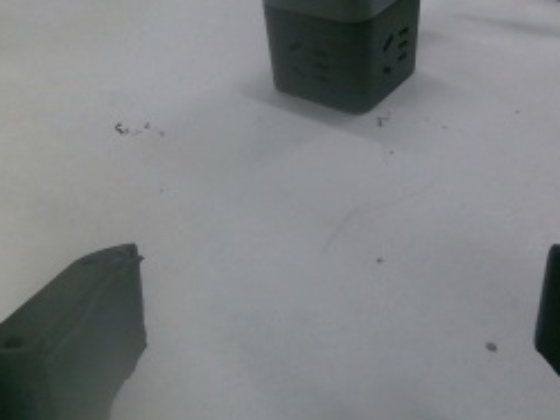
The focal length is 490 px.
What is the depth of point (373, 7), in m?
0.204
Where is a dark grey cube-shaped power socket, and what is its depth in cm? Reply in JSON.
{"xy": [339, 10], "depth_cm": 20.4}
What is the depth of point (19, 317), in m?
0.070
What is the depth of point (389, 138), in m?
0.221
